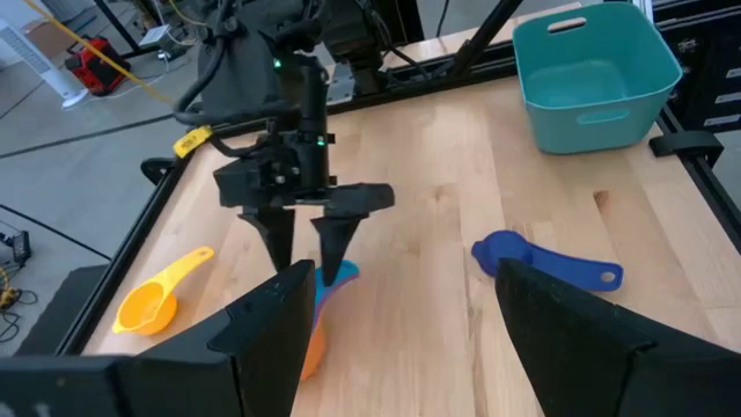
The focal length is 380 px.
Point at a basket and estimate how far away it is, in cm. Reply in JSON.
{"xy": [596, 75], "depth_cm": 50.2}
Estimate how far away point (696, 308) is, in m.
0.30
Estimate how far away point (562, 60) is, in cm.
52.6
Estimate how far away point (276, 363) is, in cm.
7.4
